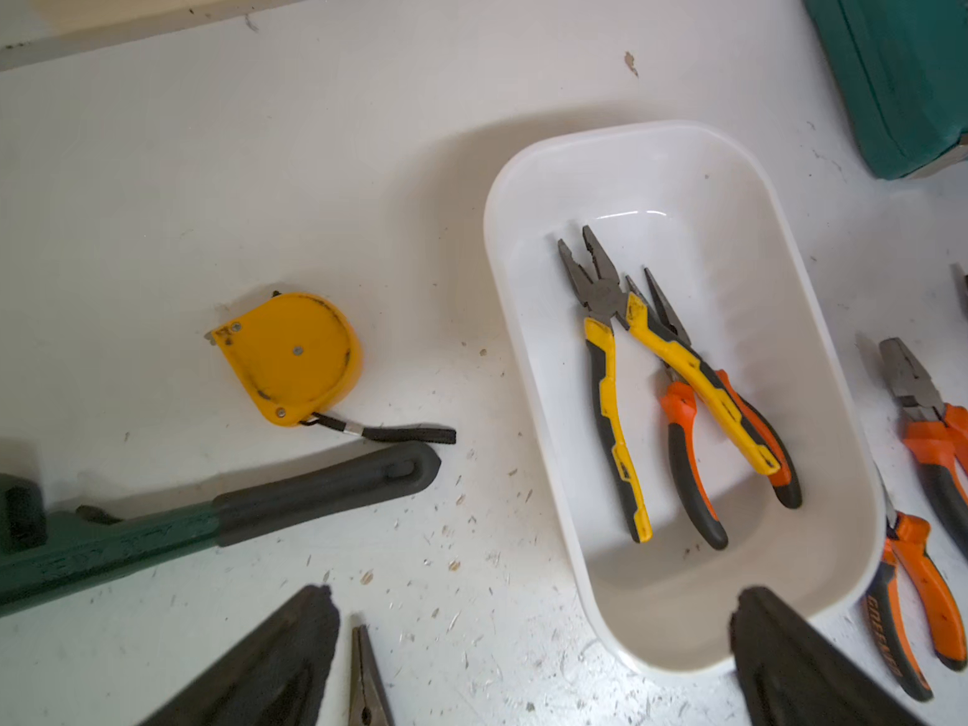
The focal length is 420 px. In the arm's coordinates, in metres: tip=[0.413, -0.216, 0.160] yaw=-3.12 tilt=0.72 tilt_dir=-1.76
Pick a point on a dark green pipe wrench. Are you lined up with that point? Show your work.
Dark green pipe wrench: at (67, 563)
Going straight down, the gripper lands at: (489, 527)
Error right in the picture ≈ -0.190 m
Error up in the picture ≈ -0.009 m
Picture right, in the arm's axes = (cos(yaw), sin(yaw)) = (cos(-3.12), sin(-3.12)) = (-1.000, -0.022)
Picture up, in the arm's axes = (-sin(yaw), cos(yaw)) = (0.022, -1.000)
Move = error right · picture right + error up · picture up = -0.190 · (-1.000, -0.022) + (-0.009) · (0.022, -1.000) = (0.190, 0.013) m
Goal = tip + move = (0.413, -0.216) + (0.190, 0.013) = (0.603, -0.203) m
Distance to move = √(0.190² + 0.013²) = 0.190 m
Lined up (within 0.02 m)? 0.190 ≥ 0.02, so no
